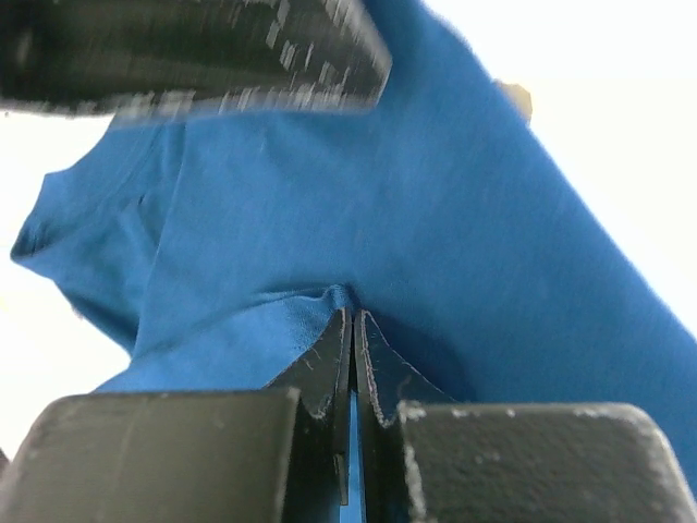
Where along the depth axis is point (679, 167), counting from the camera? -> About 4 inches.
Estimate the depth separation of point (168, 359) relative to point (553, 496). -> About 6 inches.
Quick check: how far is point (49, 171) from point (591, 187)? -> About 10 inches.
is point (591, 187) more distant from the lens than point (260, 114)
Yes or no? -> No.
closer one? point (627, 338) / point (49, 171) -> Point (627, 338).
